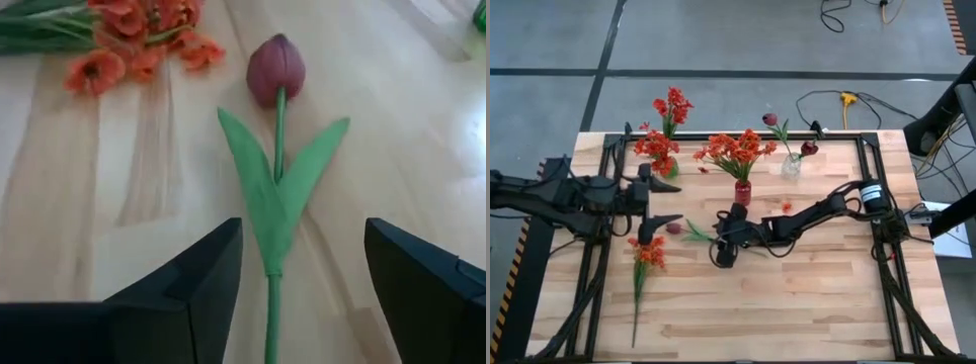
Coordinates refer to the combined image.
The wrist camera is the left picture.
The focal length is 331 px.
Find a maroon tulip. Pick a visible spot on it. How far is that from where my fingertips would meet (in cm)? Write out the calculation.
Where the fingertips would meet: pixel (312, 233), depth ≈ 10.9 cm
Maroon tulip: pixel (276, 70), depth ≈ 19.1 cm
Ahead = object depth − fingertip depth = 19.1 − 10.9 = 8.2 cm
Right of the fingertips ≈ -1.3 cm
Down from the fingertips ≈ -8.1 cm
Straight-line distance = √(ahead² + right² + down²) = √(8.2² + (-1.3)² + (-8.1)²) = 11.6 cm
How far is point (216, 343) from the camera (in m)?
0.07
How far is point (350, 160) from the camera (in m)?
0.18
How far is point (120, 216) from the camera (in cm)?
15.6
